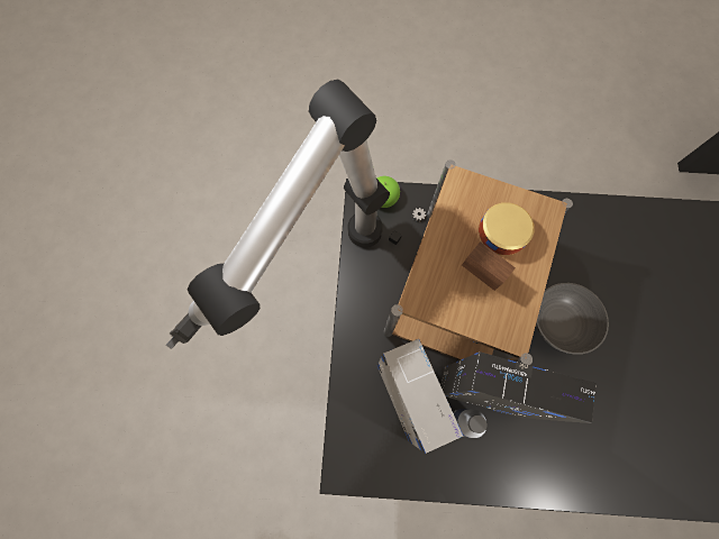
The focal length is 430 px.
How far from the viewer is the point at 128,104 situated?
207.3 cm

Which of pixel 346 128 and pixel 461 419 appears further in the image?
pixel 461 419

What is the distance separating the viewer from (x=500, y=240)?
0.693 meters

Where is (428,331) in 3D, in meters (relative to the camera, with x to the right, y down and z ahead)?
(0.145, 0.131, 0.893)

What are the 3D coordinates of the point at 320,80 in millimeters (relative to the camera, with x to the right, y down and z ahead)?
(-193, -945, 2122)

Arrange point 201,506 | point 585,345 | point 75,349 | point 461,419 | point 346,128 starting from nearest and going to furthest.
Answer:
point 346,128 < point 461,419 < point 585,345 < point 201,506 < point 75,349

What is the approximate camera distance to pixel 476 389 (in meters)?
0.610

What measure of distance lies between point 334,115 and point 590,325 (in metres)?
0.710

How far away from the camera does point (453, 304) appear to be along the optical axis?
696 millimetres

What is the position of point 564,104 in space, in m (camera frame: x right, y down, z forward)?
(1.004, -0.806, 2.083)

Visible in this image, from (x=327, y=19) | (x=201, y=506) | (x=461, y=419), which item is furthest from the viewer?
(x=327, y=19)

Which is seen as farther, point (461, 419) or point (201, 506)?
point (201, 506)

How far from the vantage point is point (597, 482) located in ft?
2.693

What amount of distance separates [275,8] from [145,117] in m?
0.906

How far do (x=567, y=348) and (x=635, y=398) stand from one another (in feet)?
0.551

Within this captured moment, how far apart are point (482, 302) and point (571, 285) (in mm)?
309

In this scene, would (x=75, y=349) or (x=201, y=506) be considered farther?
(x=75, y=349)

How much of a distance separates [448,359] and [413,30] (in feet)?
6.432

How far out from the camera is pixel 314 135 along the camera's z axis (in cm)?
51.8

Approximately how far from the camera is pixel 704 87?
83.44 inches

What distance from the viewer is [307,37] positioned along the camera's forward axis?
220.5cm

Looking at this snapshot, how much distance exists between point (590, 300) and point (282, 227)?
2.301 feet

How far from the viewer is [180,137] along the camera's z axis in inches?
79.44
